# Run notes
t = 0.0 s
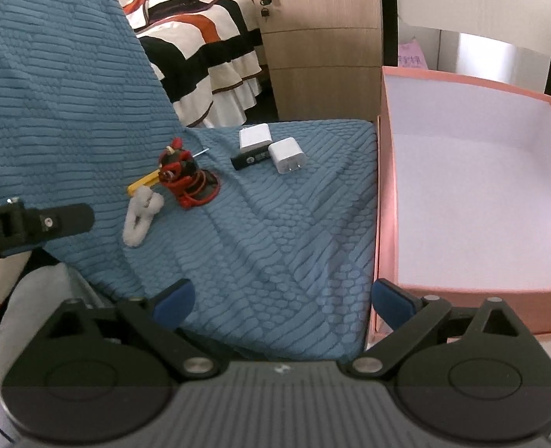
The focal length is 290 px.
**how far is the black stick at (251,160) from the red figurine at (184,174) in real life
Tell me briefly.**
4.3 inches

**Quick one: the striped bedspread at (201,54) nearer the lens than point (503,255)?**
No

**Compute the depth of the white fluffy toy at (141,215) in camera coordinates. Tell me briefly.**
About 15.8 inches from the camera.

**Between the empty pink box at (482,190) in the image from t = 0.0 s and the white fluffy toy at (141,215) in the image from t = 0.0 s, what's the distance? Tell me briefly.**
Roughly 19.8 inches.

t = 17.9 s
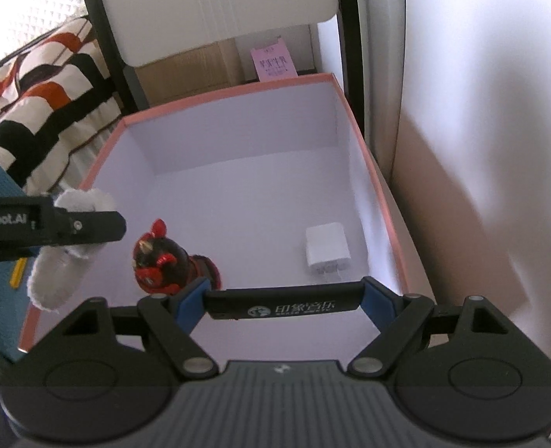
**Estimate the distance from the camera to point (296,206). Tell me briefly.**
Depth: 14.1 inches.

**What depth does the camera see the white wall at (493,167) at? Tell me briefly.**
Maybe 6.2 inches.

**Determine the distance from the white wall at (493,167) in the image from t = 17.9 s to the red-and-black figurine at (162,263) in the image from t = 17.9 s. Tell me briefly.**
10.9 inches

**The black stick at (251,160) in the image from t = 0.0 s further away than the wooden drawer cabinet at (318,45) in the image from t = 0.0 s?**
No

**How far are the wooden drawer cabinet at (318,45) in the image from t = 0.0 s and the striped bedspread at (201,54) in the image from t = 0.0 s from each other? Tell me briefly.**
Around 16.7 inches, point to point.

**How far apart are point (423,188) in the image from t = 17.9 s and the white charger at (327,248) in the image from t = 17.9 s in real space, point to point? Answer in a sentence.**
The distance is about 5.1 inches.

